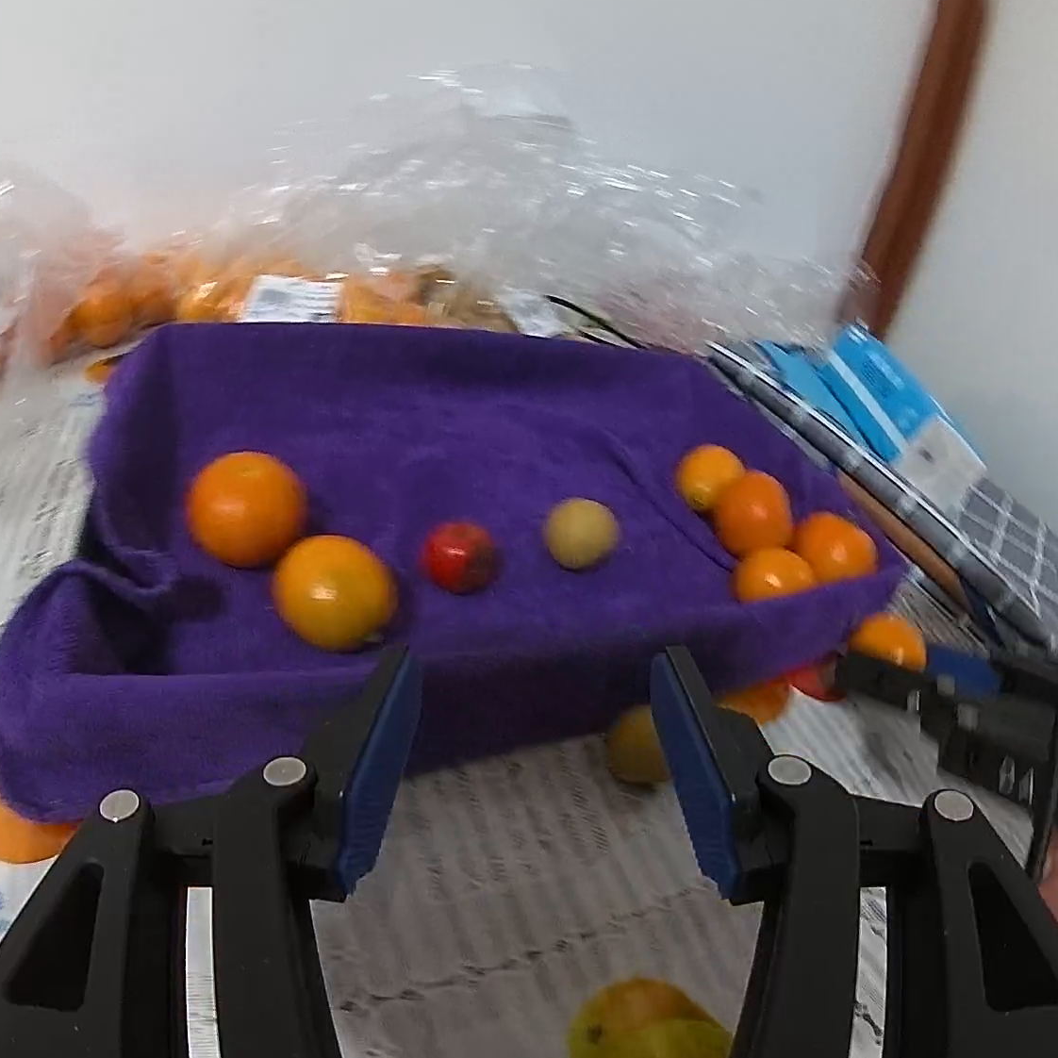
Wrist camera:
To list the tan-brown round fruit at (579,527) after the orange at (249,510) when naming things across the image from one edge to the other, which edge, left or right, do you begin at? Left.
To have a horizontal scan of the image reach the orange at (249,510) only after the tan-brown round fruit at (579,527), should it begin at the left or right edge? Right.
